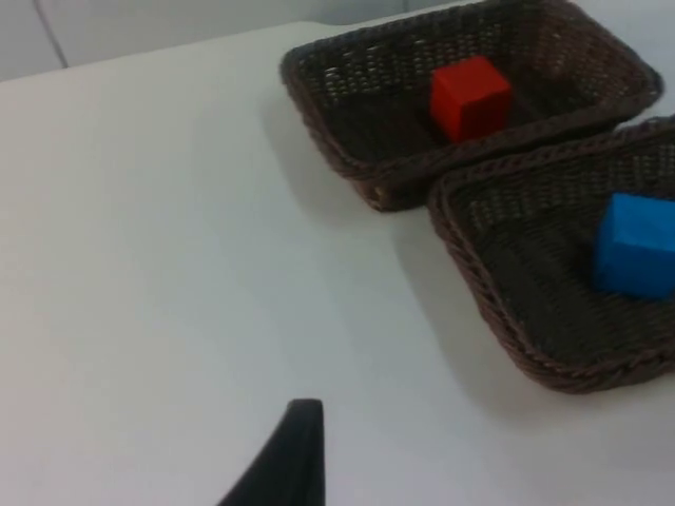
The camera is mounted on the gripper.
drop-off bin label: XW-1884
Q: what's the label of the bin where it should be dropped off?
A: XW-1884
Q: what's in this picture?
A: two dark woven baskets sit on a white table, one holding a red cube and the other a blue cube, with a dark gripper part poking in at the bottom.
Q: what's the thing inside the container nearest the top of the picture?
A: it's a red cube.
Q: From the camera, how far is point <628, 467>? In m, please.
A: 0.401m.
